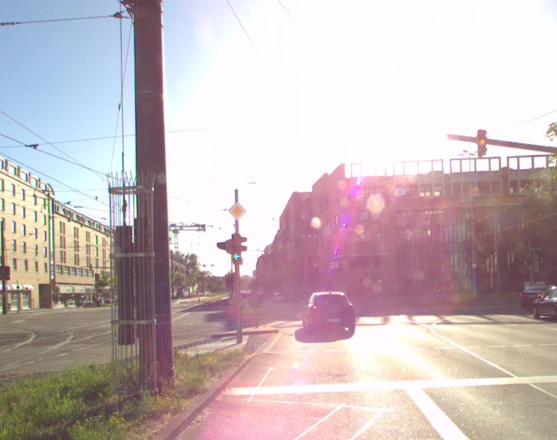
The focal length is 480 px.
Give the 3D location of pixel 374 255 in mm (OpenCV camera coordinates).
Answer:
(14853, 5311, 70554)

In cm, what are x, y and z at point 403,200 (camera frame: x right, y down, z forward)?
(1908, -280, 7034)

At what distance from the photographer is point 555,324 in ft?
55.4

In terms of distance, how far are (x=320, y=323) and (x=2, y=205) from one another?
70.5 meters

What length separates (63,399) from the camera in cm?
603

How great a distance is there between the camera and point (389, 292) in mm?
68216

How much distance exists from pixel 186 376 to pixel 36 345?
12.6m

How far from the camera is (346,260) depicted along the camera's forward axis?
7127 centimetres

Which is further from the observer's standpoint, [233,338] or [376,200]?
[376,200]

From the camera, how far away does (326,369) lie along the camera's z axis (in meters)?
8.53

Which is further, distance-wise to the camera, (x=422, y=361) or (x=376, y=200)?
(x=376, y=200)

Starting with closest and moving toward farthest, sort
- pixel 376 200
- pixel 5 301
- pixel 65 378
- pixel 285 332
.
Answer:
pixel 65 378
pixel 285 332
pixel 5 301
pixel 376 200

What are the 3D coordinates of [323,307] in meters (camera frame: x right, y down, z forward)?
(1.61, 2.95, 15.92)

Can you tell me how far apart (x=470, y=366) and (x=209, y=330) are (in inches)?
578

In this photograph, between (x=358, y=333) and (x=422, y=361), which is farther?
(x=358, y=333)

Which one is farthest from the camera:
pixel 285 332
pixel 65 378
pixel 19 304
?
pixel 19 304

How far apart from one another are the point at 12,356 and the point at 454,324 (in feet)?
50.4

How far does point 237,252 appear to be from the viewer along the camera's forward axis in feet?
46.9

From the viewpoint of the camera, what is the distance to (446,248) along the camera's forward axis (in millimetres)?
65492

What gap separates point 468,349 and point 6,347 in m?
15.5

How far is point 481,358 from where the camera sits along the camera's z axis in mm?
9296

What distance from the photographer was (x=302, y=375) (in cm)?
805

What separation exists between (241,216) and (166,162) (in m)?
7.17
